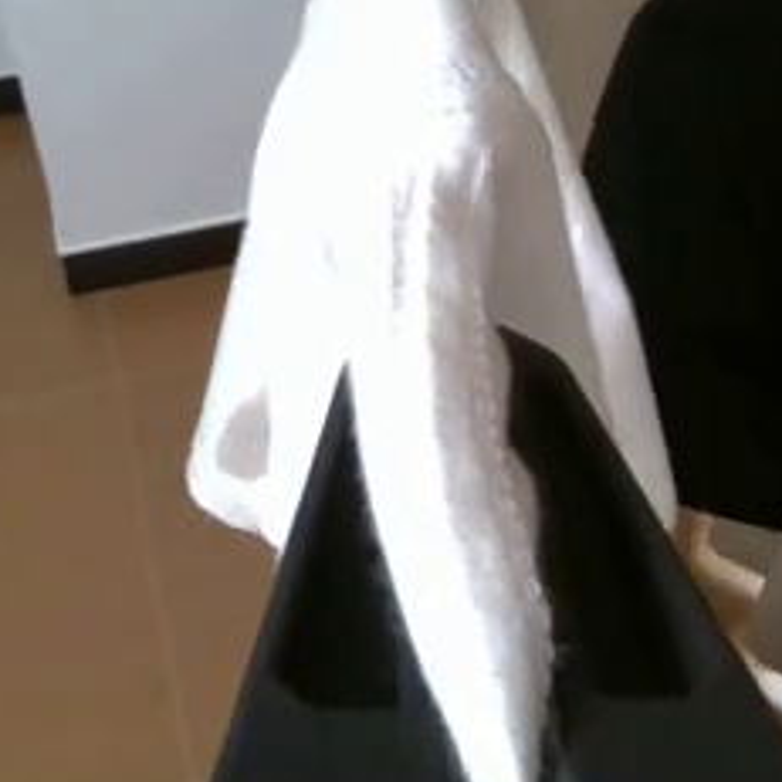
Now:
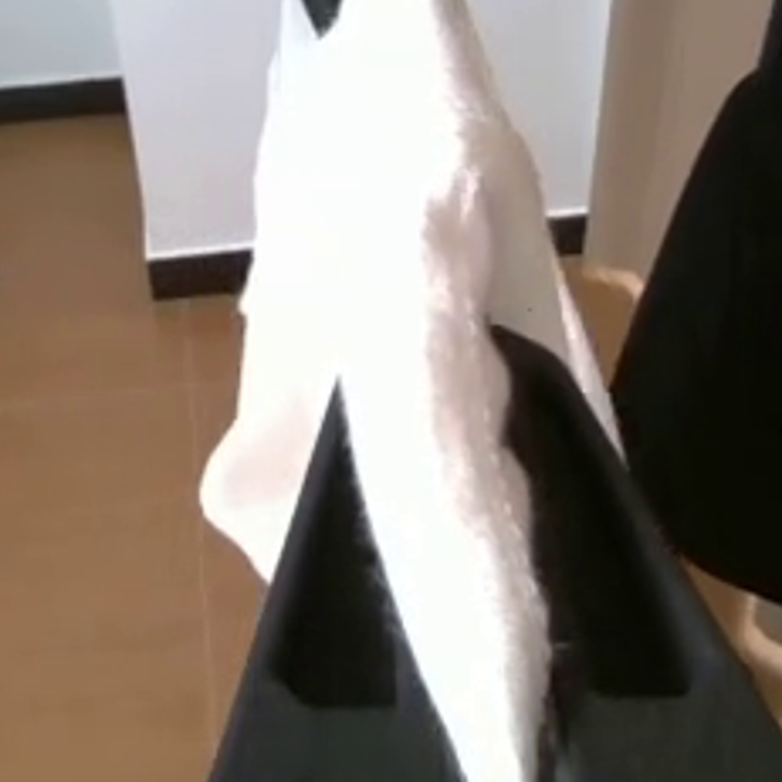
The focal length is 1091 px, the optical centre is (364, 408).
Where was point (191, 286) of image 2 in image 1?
[109, 277]
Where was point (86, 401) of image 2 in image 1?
[15, 402]
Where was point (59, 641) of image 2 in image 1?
[16, 642]
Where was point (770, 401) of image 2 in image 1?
[697, 312]
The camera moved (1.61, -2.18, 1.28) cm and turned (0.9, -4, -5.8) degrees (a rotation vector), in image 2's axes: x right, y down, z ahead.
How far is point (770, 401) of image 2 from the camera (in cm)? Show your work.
Match in image 1: (697, 312)
Lens distortion: small
Corrected for the turn = (697, 312) rotated by (-0.9, 4, 5.8) degrees = (789, 366)
Parallax in y = 366 - 401 = -35 px
Pixels from centre = 366 - 408 = -42 px
Depth = (focal length · move down - pixels from centre · move ahead) / parallax = (1091 · (-2.18) - (-42) · 1.28) / (-35) = (-2378.38 - (-53.76)) / (-35) = -2324.62 / (-35) = 66.4 cm
